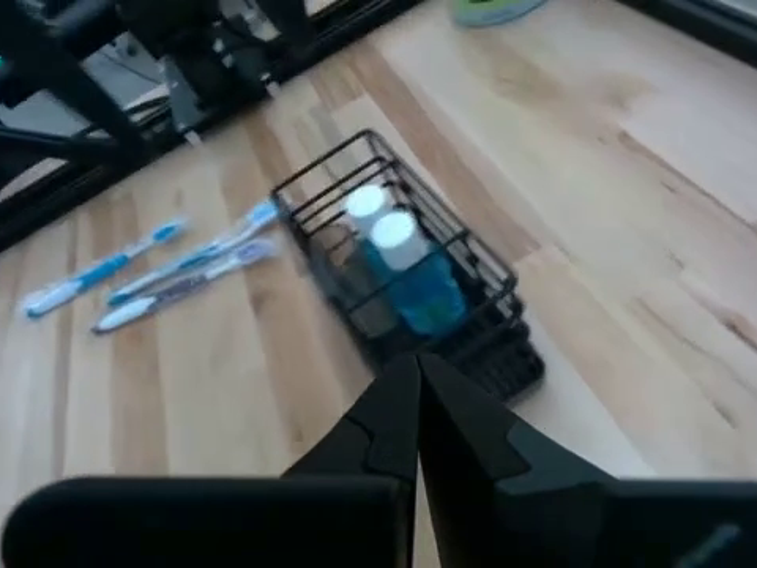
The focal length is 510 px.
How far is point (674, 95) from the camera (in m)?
0.368
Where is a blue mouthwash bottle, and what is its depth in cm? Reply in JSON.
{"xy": [425, 294], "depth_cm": 28.2}
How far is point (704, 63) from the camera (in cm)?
37.4
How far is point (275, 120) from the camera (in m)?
0.547
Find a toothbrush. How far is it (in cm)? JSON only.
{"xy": [60, 292], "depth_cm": 50.0}
